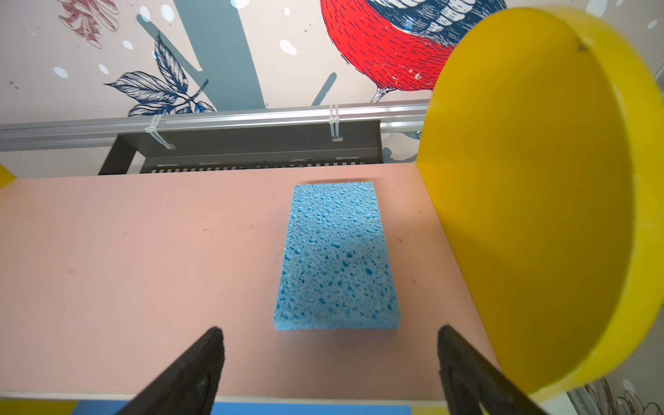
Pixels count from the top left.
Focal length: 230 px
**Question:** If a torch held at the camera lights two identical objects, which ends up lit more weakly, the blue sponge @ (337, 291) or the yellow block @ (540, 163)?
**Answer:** the blue sponge

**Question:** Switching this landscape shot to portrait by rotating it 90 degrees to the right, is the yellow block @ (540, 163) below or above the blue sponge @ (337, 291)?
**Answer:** below

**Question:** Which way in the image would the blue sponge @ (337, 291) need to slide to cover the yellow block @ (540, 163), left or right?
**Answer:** right

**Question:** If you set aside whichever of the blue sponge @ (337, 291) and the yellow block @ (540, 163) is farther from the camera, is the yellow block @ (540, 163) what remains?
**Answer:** yes

